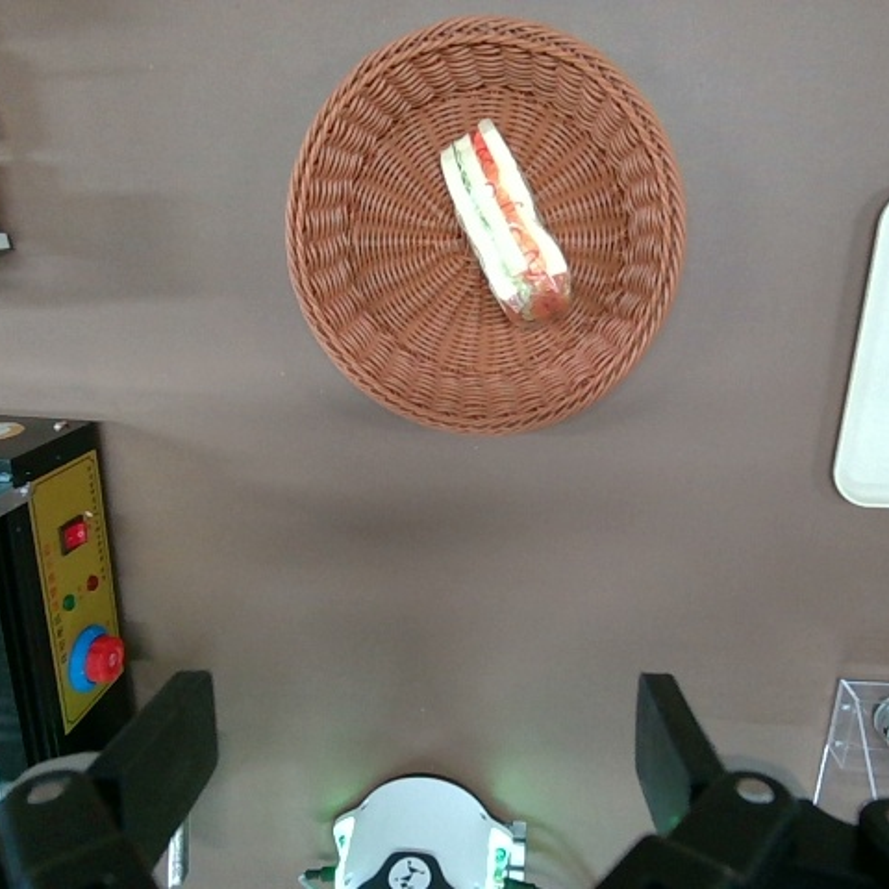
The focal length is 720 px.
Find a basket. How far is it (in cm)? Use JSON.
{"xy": [399, 306], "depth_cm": 59.1}
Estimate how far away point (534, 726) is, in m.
0.722
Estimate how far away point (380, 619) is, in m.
0.694
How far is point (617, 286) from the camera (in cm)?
56.8
